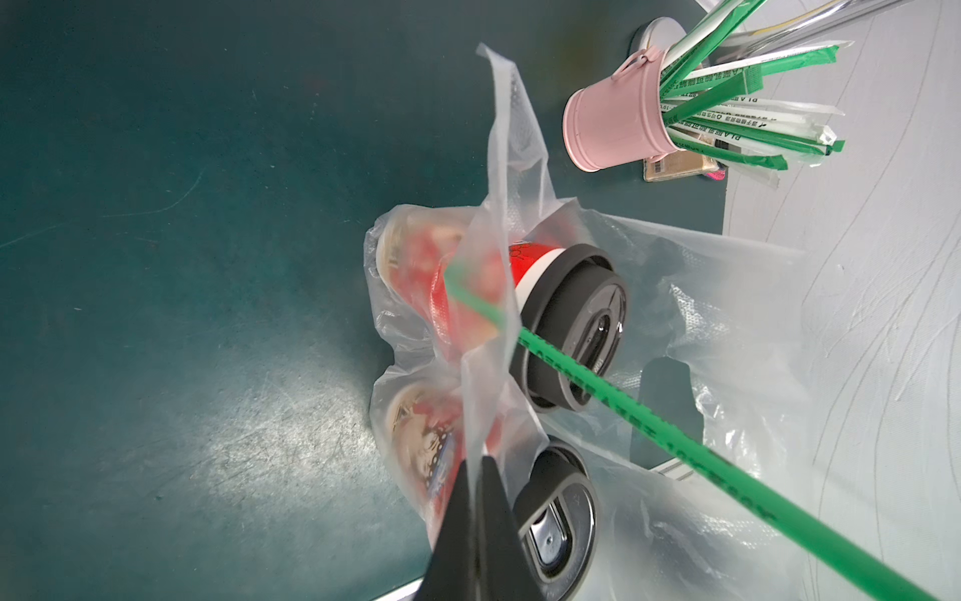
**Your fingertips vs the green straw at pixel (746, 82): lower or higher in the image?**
Lower

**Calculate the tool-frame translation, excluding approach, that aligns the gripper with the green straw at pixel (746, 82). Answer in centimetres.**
Right 22.6 cm / up 10.8 cm

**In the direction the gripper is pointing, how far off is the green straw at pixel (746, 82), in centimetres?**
26.1 cm

